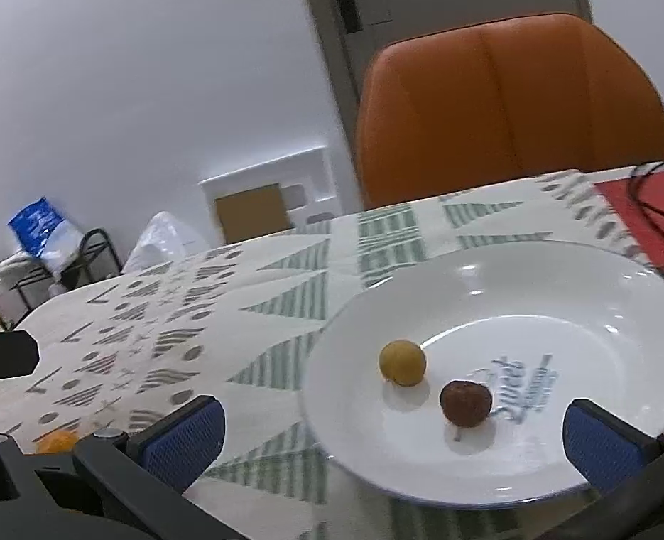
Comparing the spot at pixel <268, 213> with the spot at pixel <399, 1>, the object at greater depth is the spot at pixel <268, 213>.
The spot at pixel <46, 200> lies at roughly 6 feet from the camera.
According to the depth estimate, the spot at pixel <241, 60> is 5 feet from the camera.
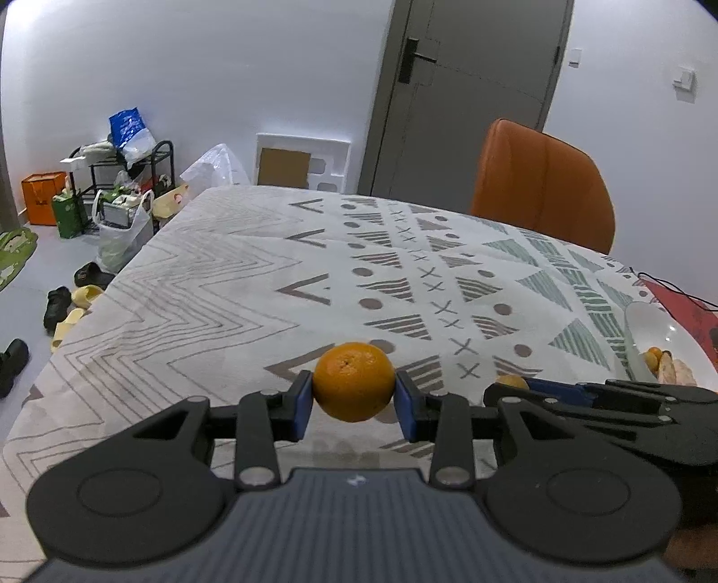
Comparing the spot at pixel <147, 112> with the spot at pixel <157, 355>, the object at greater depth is the spot at pixel <147, 112>.
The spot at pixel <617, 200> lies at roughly 3 feet from the camera.
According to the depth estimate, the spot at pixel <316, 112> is 5 feet from the camera.
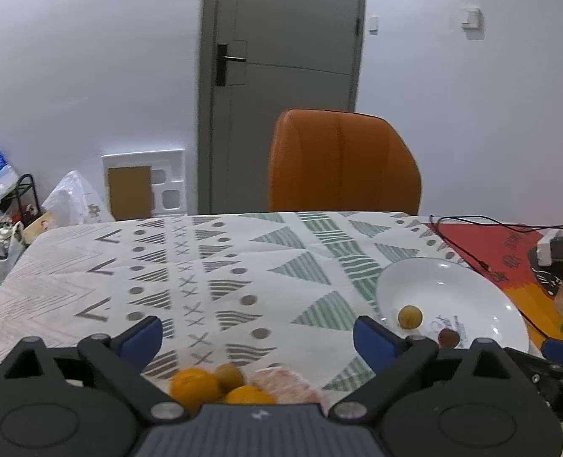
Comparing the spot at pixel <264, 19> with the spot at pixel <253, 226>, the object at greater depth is the spot at pixel <264, 19>.
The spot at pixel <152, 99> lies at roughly 5 feet from the camera.
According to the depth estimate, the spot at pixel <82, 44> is 4 feet from the camera.
